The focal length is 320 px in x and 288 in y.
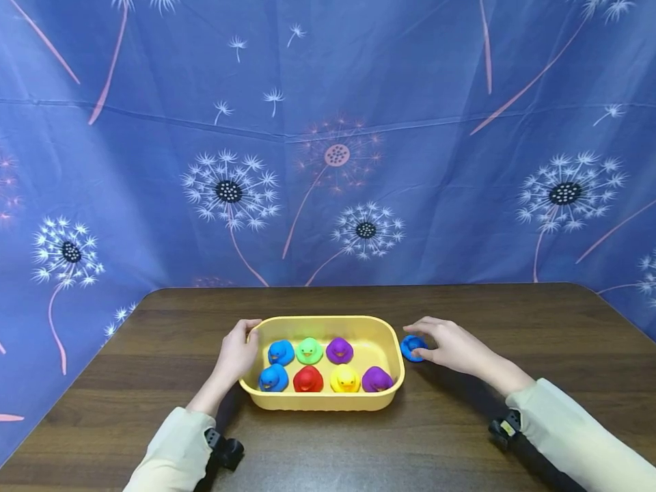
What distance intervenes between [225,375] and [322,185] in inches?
14.71

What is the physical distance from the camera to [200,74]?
457 mm

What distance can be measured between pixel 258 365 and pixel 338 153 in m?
0.425

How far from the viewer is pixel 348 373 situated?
1.606 feet

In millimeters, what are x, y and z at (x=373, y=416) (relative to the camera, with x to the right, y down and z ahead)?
(66, 277, 467)

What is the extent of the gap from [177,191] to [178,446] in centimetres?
44.6

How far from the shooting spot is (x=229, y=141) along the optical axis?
1.717 ft

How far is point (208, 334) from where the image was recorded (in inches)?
24.24

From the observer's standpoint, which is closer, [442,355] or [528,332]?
[442,355]

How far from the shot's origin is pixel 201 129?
20.10 inches

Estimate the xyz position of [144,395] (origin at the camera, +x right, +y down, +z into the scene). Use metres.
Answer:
(-0.295, 0.268, 0.499)

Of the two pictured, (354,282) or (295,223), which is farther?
(354,282)

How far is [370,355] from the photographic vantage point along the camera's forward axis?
1.820 feet

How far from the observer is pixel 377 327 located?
582mm

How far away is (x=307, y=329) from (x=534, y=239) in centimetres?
51.8

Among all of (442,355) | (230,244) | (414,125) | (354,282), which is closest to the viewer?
(442,355)

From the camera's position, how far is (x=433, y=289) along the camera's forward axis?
0.748 m

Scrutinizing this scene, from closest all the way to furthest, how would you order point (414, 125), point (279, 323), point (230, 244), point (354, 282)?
1. point (414, 125)
2. point (279, 323)
3. point (230, 244)
4. point (354, 282)

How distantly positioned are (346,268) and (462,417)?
36.6 centimetres

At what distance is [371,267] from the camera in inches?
28.12

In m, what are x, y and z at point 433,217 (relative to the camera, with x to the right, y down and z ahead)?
(0.205, -0.062, 0.628)

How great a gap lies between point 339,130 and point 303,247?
27.4cm

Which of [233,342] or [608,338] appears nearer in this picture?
[233,342]
